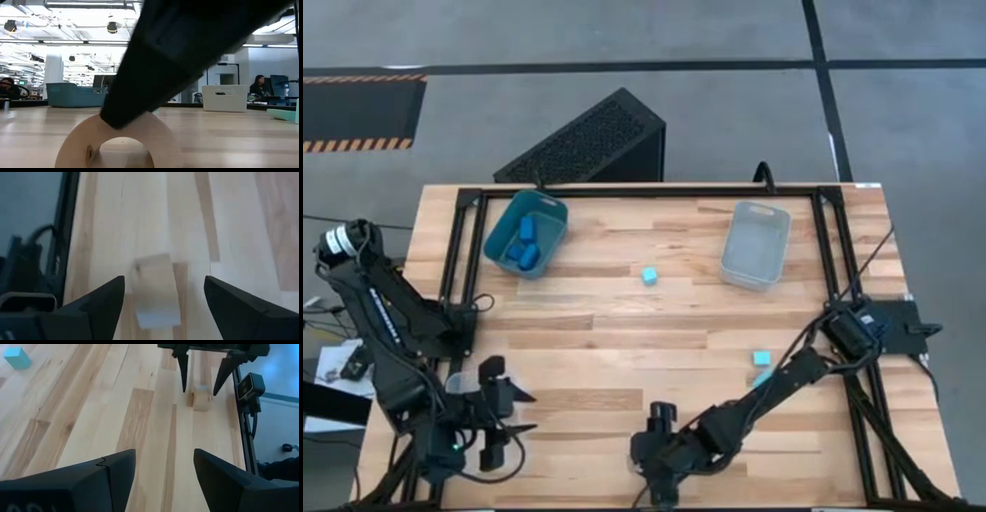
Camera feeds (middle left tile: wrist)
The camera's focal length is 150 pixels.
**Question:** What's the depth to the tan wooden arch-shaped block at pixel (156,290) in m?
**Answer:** 0.098

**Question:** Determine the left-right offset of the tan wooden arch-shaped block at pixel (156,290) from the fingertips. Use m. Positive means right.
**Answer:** -0.007

